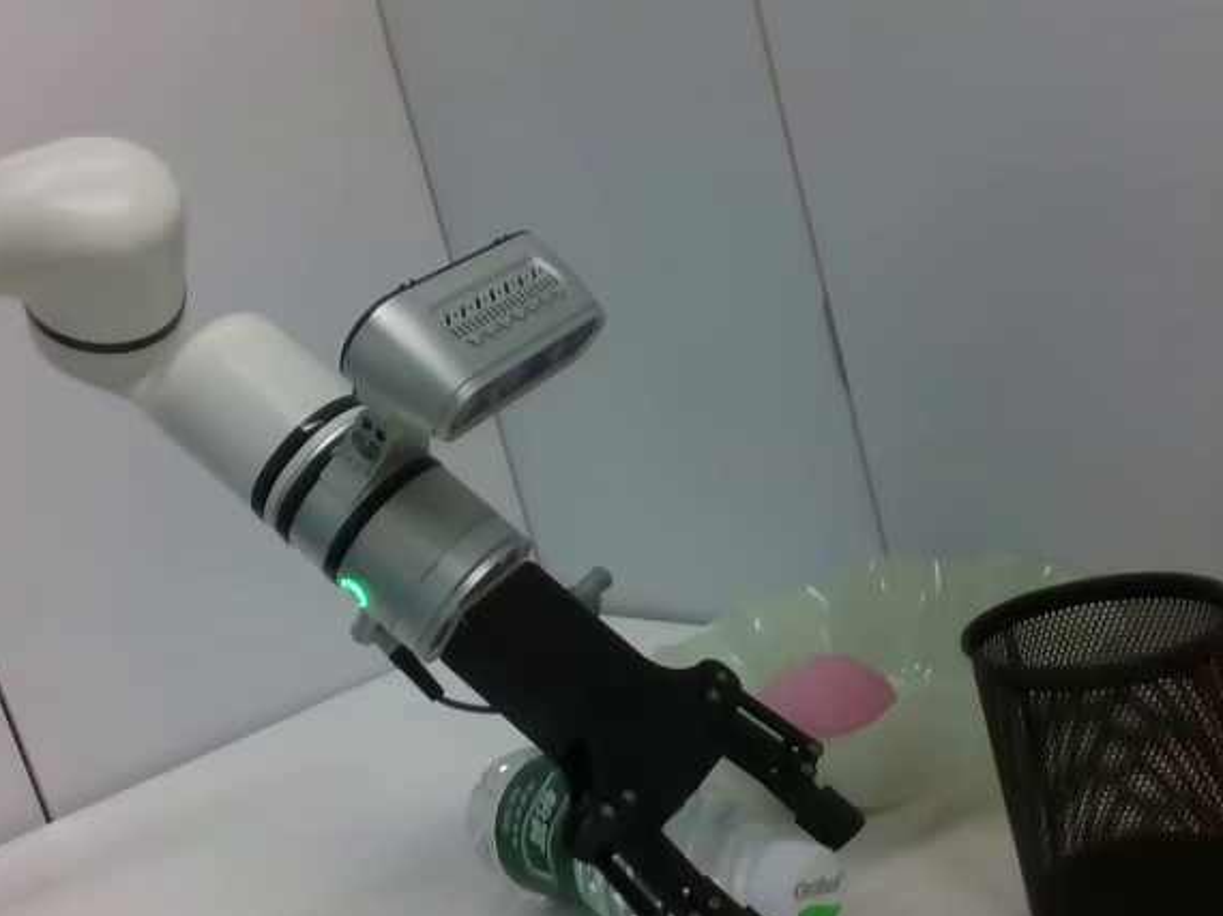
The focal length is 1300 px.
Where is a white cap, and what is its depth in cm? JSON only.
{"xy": [797, 884], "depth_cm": 44.1}
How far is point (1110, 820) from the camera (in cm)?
38.8
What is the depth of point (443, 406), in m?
0.393
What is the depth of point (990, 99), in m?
0.576
